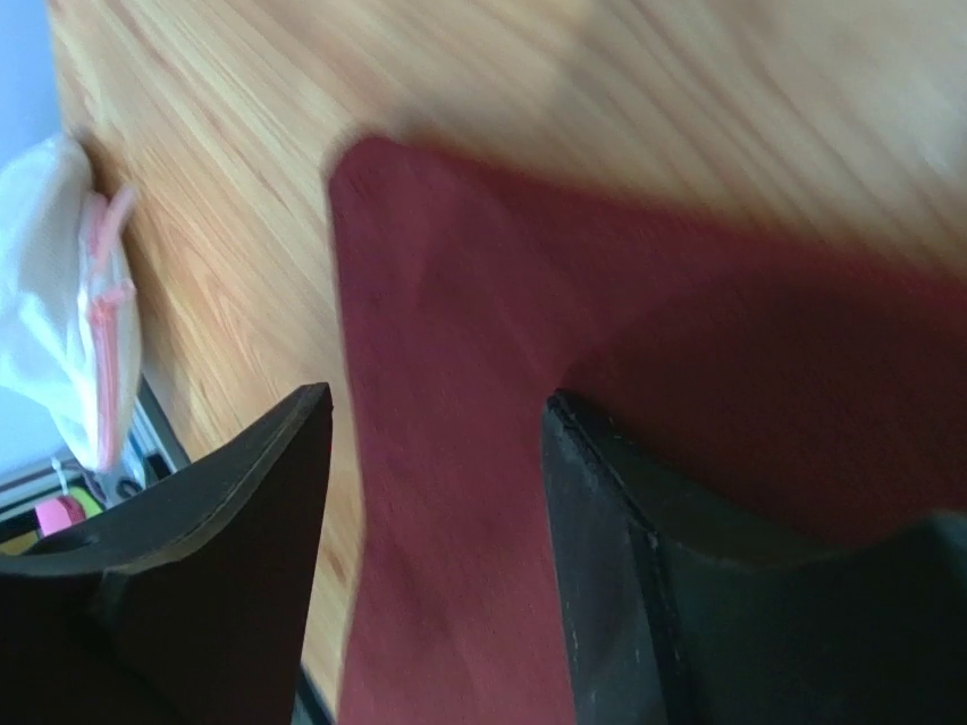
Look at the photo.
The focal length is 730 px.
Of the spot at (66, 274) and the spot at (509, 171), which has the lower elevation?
the spot at (509, 171)
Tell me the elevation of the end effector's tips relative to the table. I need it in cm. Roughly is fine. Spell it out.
three centimetres
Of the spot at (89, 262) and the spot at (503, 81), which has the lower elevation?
the spot at (503, 81)
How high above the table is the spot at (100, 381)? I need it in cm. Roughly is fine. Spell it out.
four centimetres
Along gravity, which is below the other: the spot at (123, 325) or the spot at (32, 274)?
the spot at (123, 325)
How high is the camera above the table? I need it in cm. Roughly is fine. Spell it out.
ten centimetres
